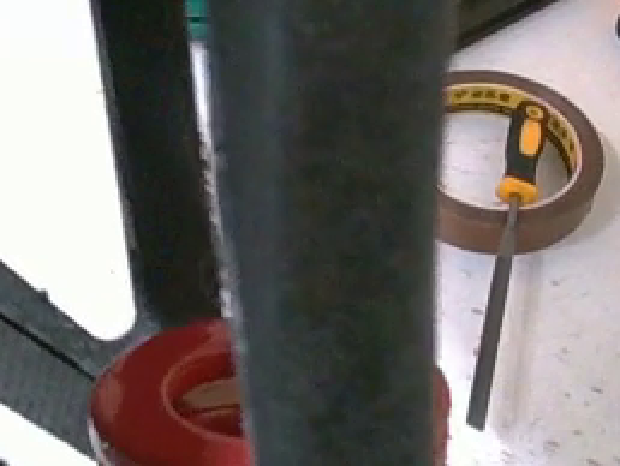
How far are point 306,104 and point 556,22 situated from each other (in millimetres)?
489

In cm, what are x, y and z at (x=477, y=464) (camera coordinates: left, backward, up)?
(-6.1, -35.0, -8.5)

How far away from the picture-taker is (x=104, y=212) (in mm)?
408

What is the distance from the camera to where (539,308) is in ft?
1.294

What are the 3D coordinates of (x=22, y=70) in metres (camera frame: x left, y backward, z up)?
(0.145, -0.460, 0.082)

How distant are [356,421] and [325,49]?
2.3cm

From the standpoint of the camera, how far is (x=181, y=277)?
0.391ft

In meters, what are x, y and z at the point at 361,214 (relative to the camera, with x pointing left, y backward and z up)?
(-0.003, -0.053, 0.001)

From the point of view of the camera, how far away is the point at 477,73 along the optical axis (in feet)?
1.488

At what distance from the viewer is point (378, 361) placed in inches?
2.23

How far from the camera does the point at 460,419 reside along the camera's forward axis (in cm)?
36.1

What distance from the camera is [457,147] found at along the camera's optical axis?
0.445 metres

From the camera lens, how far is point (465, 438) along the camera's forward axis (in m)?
0.356

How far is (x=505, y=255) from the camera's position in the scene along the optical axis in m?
0.382

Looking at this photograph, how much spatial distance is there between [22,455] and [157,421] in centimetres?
27.3
